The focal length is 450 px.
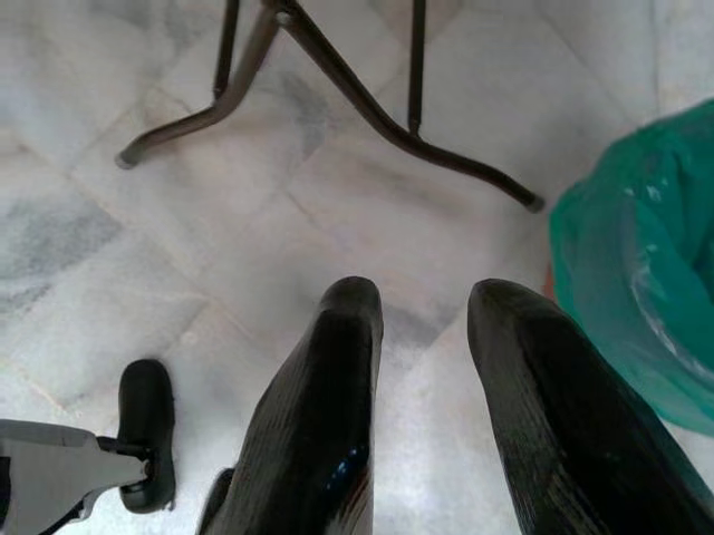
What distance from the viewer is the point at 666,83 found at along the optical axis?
28.94 inches

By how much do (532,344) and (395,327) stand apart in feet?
1.95

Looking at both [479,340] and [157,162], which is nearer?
[479,340]

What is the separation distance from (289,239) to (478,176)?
0.29 m

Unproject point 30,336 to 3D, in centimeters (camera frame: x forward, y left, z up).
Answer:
(65.0, 48.6, -11.2)

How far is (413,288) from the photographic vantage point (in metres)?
0.67

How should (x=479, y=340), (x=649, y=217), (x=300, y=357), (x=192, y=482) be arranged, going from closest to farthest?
(x=300, y=357), (x=479, y=340), (x=649, y=217), (x=192, y=482)

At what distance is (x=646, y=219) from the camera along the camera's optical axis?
365mm

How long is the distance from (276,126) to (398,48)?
0.23 m

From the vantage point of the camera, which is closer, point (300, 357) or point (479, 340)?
point (300, 357)

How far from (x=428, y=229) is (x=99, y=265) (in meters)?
0.50

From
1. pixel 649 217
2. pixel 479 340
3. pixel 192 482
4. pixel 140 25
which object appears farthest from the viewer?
pixel 140 25

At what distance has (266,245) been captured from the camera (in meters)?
0.67

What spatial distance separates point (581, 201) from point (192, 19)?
66.8cm

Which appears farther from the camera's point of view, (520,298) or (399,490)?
(399,490)

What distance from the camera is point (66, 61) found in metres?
0.72

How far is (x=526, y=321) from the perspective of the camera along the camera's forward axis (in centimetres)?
7.2

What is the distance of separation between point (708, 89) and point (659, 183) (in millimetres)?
527

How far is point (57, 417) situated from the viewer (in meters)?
0.63

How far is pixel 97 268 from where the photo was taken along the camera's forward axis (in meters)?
0.67

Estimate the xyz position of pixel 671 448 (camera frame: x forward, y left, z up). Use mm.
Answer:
(60, -43, -26)

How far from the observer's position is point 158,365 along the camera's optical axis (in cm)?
63.6

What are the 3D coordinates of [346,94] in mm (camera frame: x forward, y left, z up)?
(444, 13, 167)
